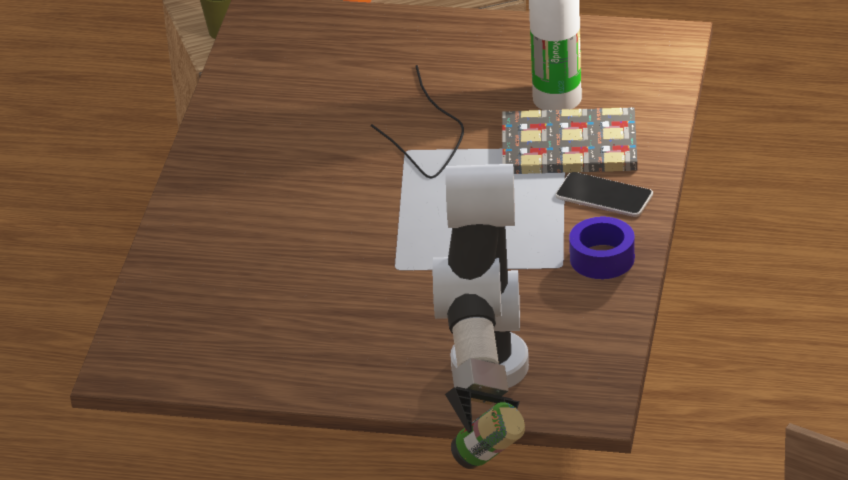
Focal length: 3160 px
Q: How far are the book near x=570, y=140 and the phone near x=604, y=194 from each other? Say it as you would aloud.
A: Sixteen centimetres.
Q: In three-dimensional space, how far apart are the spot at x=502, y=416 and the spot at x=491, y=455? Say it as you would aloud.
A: Seven centimetres.
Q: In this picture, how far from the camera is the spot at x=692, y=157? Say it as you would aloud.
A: Six hundred ninety-four centimetres.
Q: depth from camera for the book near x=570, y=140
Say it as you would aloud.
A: Five hundred fifty-six centimetres.
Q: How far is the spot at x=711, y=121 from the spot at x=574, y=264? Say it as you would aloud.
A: One hundred eighty-one centimetres.
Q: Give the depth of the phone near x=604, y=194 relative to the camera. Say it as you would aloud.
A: Five hundred forty-five centimetres.
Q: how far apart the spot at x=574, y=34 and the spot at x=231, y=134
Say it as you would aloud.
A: Sixty-four centimetres.
